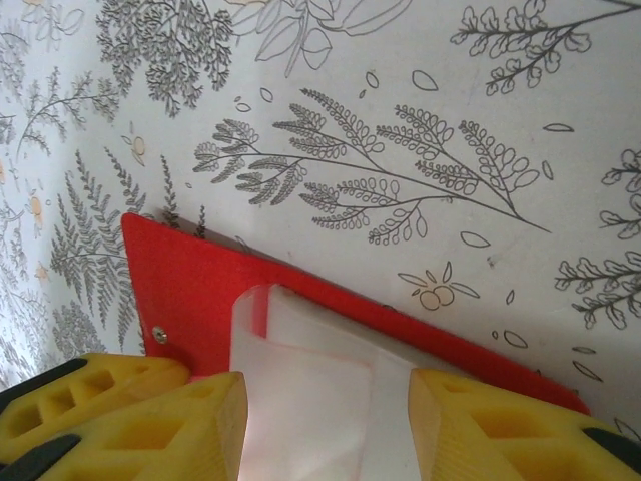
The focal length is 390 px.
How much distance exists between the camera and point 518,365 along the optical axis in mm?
86

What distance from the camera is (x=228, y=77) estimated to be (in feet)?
0.40

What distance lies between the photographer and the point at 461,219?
0.288 ft

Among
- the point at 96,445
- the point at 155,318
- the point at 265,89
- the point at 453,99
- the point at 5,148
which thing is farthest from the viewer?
the point at 5,148

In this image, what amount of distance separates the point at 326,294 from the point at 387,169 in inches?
1.54

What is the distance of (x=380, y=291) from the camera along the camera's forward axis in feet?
0.34

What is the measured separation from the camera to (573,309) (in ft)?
0.26

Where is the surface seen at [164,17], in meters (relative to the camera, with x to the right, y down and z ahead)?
(-0.055, -0.077, 0.133)

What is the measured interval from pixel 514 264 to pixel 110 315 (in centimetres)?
19.5

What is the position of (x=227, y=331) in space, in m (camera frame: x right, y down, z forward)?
(-0.034, 0.033, 0.140)

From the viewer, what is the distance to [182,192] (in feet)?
0.48

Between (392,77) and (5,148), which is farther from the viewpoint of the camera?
(5,148)

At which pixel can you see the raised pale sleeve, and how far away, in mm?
(310, 401), 117 mm

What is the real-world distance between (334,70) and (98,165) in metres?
0.13

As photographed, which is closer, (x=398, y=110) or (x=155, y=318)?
(x=398, y=110)

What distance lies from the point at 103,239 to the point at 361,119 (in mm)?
152

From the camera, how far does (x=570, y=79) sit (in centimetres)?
7.1

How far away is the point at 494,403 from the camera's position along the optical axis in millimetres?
72
